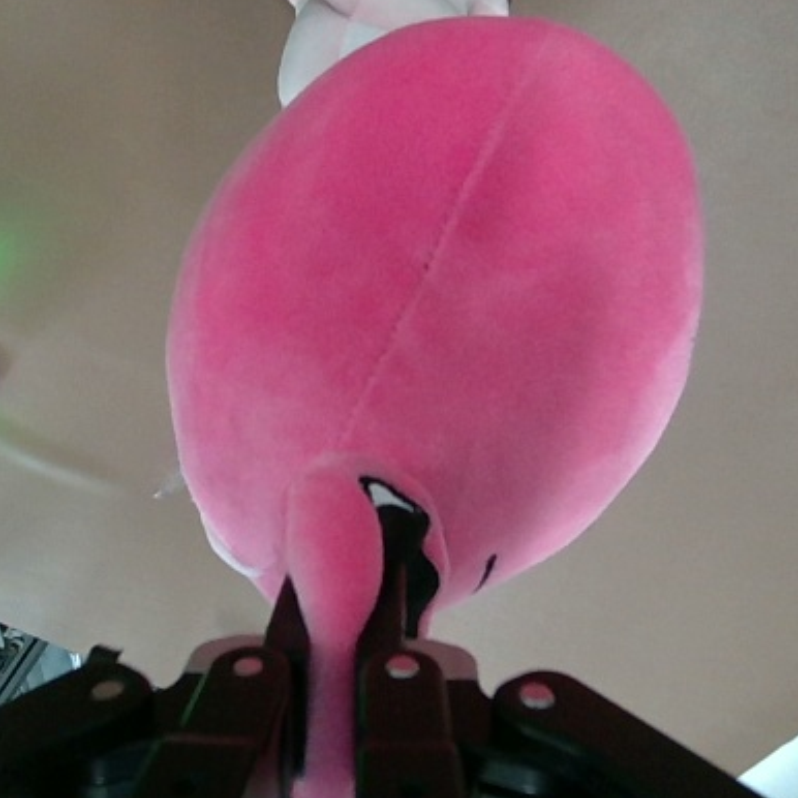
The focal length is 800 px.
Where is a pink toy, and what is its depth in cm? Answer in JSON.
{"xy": [437, 304], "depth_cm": 16.2}
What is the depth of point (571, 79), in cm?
18.0
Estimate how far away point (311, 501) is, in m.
0.13
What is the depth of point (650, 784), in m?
0.09
